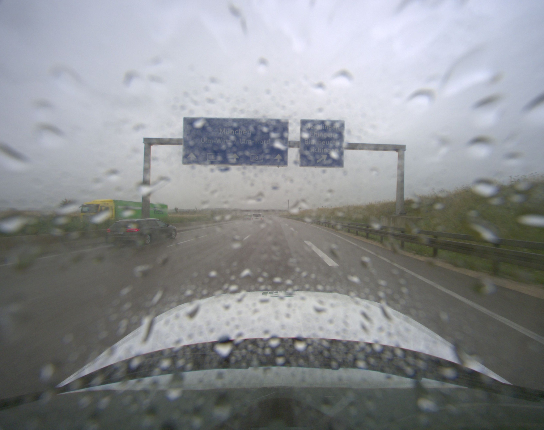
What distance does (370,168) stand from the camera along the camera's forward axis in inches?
663

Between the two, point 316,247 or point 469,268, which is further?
point 316,247

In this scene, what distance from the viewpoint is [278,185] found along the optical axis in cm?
1786

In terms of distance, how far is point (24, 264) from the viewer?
6013mm

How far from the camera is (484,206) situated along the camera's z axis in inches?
439

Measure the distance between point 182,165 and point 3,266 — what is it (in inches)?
484

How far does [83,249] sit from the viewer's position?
847cm

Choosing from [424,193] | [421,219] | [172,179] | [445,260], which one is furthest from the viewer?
[424,193]

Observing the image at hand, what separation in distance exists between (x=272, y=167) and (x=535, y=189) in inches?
607

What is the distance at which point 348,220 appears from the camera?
97.2ft

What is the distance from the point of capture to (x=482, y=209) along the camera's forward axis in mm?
9789

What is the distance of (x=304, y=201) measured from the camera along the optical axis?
58.8 ft

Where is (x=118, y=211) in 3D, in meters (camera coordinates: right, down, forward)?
(-22.46, -0.31, 29.13)

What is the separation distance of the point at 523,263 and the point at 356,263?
3.43 m

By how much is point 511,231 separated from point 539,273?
4.02 m

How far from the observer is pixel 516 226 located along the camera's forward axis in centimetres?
851

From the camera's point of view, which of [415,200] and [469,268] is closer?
[469,268]

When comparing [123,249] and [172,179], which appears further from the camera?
[172,179]

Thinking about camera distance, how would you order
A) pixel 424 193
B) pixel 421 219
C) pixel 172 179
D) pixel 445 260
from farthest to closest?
pixel 424 193, pixel 172 179, pixel 421 219, pixel 445 260

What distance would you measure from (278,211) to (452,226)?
11781mm

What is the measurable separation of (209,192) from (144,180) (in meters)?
5.79

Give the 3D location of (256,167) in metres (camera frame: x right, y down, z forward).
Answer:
(-1.67, -3.96, 17.68)

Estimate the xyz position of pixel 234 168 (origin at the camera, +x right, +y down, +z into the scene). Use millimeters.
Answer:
(-3562, -3859, 17628)
